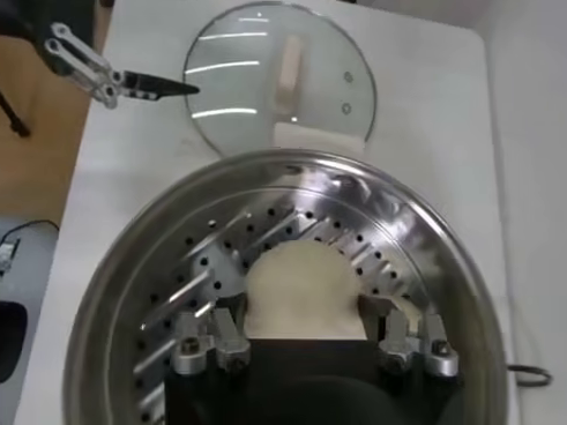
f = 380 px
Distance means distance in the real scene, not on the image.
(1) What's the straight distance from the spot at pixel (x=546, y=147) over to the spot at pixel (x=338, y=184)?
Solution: approx. 36.9 cm
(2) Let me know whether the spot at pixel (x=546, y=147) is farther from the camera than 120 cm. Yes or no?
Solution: no
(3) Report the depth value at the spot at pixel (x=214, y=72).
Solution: approx. 53.7 cm
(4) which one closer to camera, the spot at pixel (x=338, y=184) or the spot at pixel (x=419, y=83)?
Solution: the spot at pixel (x=338, y=184)
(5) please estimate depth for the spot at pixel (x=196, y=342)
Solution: approx. 15.1 cm
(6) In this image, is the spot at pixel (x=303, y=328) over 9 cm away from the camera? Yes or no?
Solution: yes
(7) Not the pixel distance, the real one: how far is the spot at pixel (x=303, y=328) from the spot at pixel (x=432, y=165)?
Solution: approx. 42.5 cm
